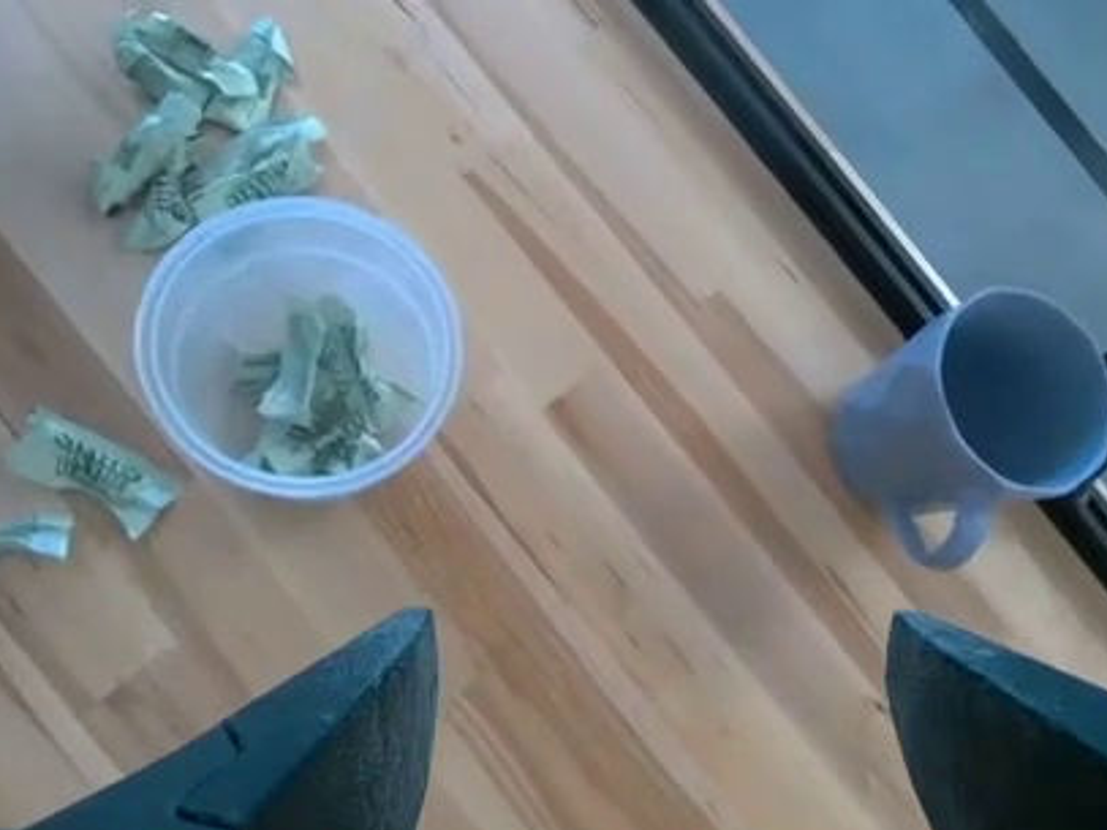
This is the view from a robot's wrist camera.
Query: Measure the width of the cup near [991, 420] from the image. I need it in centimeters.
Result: 11 cm.
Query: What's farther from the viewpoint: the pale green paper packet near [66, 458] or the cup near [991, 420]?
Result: The cup.
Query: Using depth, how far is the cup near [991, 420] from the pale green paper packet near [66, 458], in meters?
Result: 0.40 m.
